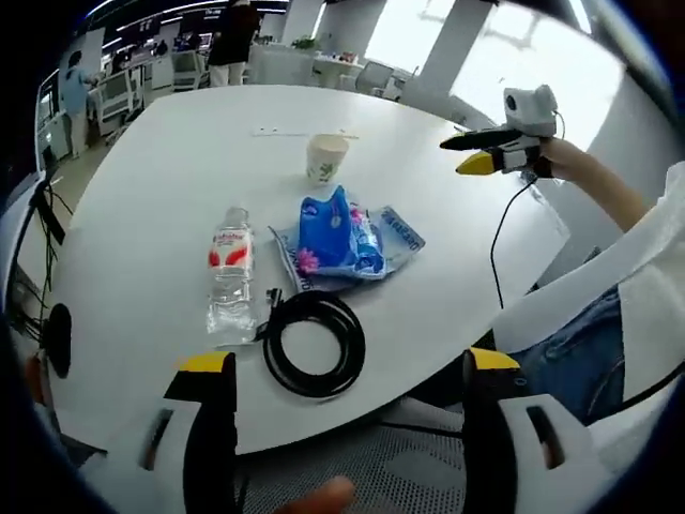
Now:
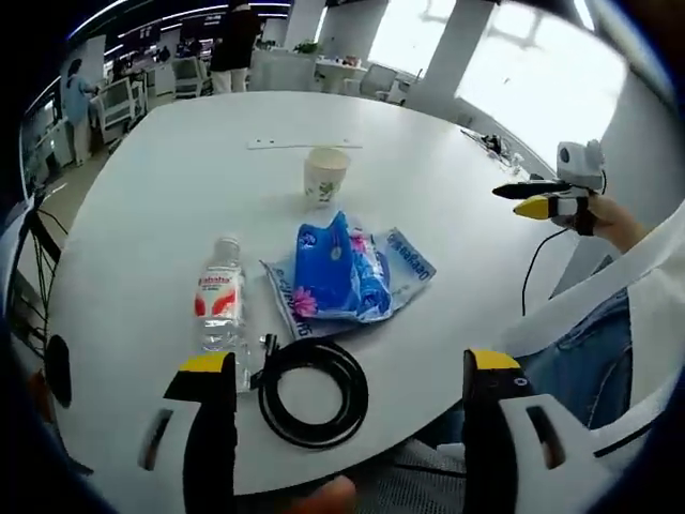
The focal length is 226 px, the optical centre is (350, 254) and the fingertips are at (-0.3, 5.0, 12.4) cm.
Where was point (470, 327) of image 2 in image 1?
[459, 295]
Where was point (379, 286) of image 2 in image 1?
[374, 251]
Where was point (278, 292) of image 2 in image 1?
[284, 253]
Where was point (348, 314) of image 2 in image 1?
[346, 268]
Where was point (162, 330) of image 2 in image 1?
[171, 290]
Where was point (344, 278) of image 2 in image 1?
[343, 241]
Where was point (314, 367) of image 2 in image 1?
[314, 321]
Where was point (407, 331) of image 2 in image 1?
[400, 293]
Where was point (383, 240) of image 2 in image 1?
[377, 215]
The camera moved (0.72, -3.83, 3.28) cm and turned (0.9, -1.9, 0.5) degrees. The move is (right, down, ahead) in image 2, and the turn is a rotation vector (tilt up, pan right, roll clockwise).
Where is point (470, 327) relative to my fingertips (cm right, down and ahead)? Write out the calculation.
In image 1: (459, 295)
Lens distortion: too large to triangulate
Depth ~ 29.4 cm
Right of the camera ~ 18.1 cm
Down from the camera ~ 10.9 cm
From the fingertips = (right, down, depth) - fingertips = (18.1, 10.9, 29.4) - (-0.3, 5.0, 12.4) = (18.4, 5.9, 17.0) cm
Would closing now pinch that exact spot? no
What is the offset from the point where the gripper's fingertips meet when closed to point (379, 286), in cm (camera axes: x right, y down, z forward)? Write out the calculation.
In image 1: (374, 251)
Lens distortion: small
With the camera's turn undone = (374, 251) rotated by (-0.9, 1.9, -0.5) degrees = (382, 254)
Disparity in y = 254 - 286 = -32 px
Pixels from centre = 254 - 254 = 0 px
Depth = (focal length * move down - pixels from centre * move ahead) / disparity = (226 * (-3.83) - 0 * 3.28) / (-32) = (-865.58 - 0) / (-32) = -865.58 / (-32) = 27.0 cm
Right of the camera = (x - centre x) * depth / focal length = (379 - 350) * 27.0 / 226 = 3.5 cm
Down from the camera = (y - centre y) * depth / focal length = (286 - 254) * 27.0 / 226 = 3.8 cm
From the fingertips = (right, down, depth) - fingertips = (3.5, 3.8, 27.0) - (-0.3, 5.0, 12.4) = (3.8, -1.2, 14.6) cm
Would closing now pinch that exact spot? no
